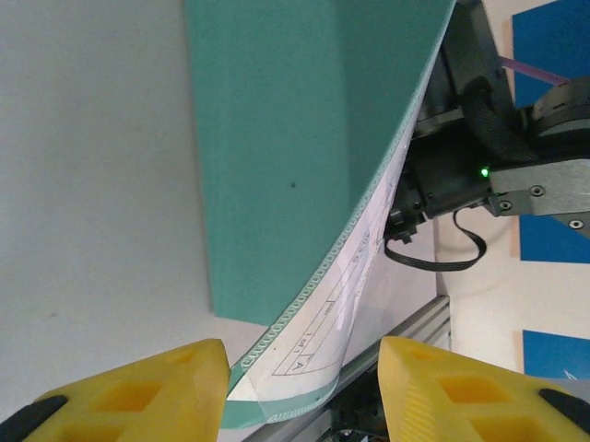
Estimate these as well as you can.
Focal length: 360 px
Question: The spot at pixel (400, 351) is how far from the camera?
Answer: 0.080 m

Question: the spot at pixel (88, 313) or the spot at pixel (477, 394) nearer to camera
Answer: the spot at pixel (477, 394)

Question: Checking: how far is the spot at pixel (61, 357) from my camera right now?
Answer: 0.200 m

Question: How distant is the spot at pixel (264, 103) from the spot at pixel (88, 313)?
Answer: 0.176 m

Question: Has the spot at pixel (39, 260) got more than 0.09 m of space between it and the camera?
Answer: yes

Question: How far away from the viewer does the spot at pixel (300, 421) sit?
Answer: 0.358 m

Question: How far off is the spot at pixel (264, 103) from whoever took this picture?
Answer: 0.257 m

